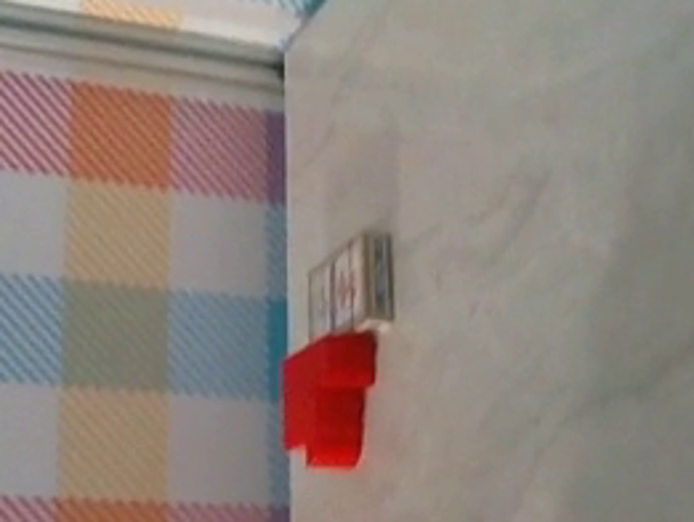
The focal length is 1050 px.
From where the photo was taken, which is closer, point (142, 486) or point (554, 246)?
point (554, 246)

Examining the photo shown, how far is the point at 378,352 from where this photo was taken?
2.156 feet

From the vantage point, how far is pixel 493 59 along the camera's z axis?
0.578 meters

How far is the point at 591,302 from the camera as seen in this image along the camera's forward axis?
0.478 meters

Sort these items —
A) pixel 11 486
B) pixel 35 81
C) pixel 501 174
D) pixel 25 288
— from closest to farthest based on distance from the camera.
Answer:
pixel 501 174, pixel 11 486, pixel 25 288, pixel 35 81

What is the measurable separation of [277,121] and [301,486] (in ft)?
1.149

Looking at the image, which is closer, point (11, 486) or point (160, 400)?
point (11, 486)

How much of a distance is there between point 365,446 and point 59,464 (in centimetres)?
25.5

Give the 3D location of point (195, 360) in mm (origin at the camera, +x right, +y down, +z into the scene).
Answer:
(-123, 81, 841)

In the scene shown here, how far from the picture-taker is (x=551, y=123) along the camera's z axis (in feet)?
1.716

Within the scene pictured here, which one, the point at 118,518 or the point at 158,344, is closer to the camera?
the point at 118,518

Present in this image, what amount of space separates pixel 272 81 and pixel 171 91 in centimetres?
8.9

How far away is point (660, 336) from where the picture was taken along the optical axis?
1.435ft

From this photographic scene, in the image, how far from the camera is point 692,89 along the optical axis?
0.440 m

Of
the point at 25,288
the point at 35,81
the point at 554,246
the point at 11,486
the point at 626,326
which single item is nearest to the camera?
the point at 626,326

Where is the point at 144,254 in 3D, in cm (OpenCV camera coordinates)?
(-16.6, -0.6, 85.1)

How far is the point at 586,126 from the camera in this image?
1.638 ft

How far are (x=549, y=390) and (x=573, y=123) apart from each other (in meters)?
0.123

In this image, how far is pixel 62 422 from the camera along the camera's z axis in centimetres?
77.9

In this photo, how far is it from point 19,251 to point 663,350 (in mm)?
535

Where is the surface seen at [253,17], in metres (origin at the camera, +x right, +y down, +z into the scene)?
(-0.078, -0.198, 0.876)

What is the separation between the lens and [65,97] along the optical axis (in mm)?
864

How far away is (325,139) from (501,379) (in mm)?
294
